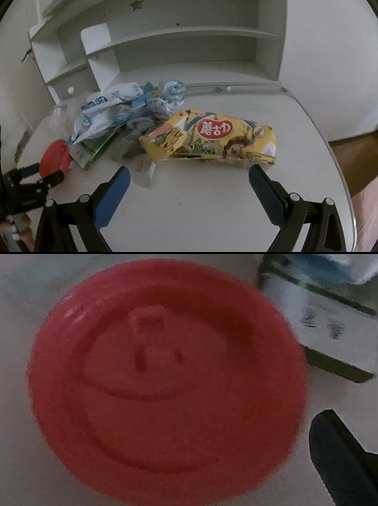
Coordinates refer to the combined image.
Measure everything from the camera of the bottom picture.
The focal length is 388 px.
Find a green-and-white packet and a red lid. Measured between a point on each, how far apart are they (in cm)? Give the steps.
Green-and-white packet: pixel (332, 321), depth ≈ 17.0 cm
Red lid: pixel (170, 381), depth ≈ 15.8 cm
Offset across the image ≈ 8.3 cm
Depth offset = 17.0 − 15.8 = 1.2 cm
Distance = √(offset across the image² + depth offset²) = √(8.3² + 1.2²) = 8.4 cm
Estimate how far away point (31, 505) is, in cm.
13.7
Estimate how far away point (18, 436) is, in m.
0.152
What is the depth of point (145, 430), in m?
0.147
